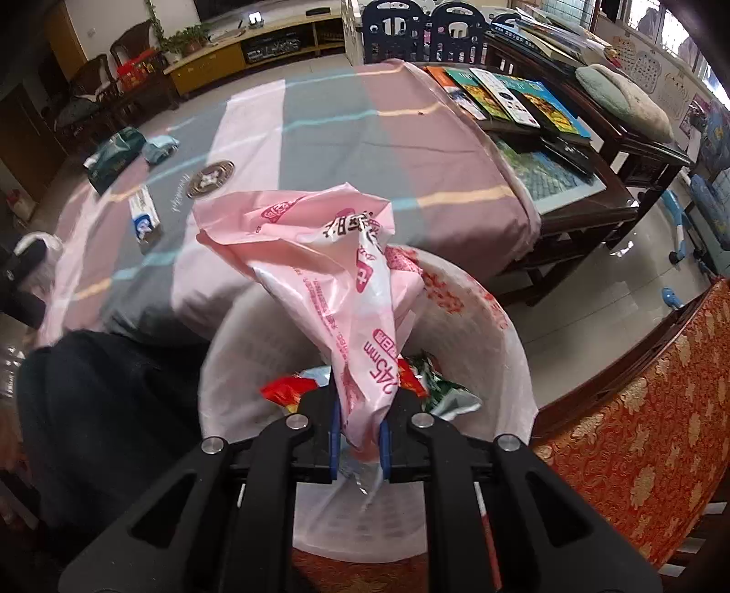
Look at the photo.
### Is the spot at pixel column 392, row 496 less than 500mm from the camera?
yep

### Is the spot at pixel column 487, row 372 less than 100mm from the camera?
nope

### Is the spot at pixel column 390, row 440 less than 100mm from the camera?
yep

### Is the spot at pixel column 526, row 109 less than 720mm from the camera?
yep

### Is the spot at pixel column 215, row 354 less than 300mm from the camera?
yep

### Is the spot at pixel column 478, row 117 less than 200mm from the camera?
nope

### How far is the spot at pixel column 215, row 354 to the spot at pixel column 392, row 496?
roughly 230mm

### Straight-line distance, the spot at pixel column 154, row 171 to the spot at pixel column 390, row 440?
roughly 568mm

